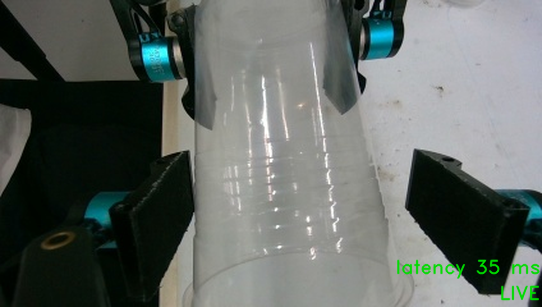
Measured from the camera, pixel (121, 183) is 35.4 cm away.
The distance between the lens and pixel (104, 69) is 98.9 cm.
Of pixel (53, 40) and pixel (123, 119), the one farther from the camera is pixel (53, 40).
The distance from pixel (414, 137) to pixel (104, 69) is 107.2 cm.
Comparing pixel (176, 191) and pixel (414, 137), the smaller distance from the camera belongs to pixel (176, 191).
